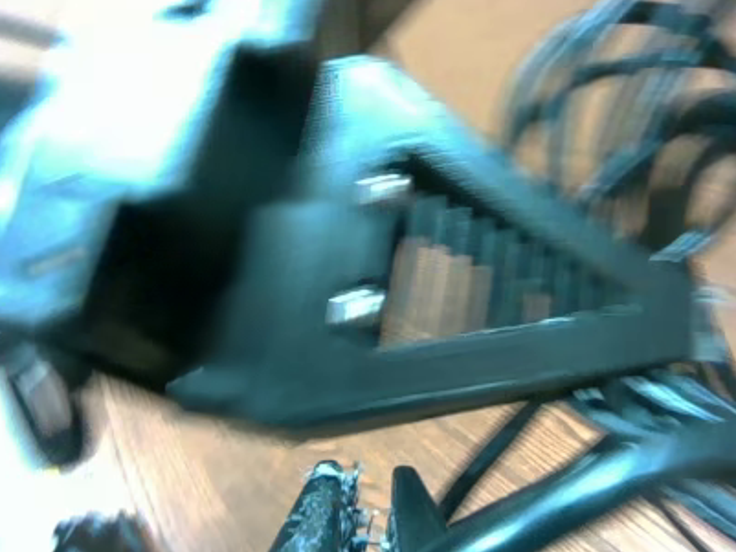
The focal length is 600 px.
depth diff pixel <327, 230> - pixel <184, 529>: -51.0 centimetres
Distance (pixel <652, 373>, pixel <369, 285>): 5.5 centimetres
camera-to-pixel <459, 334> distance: 9.7 centimetres
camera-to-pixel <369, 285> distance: 9.6 centimetres
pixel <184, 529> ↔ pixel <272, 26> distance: 62.2 centimetres
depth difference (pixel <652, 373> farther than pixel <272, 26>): 2.2 centimetres
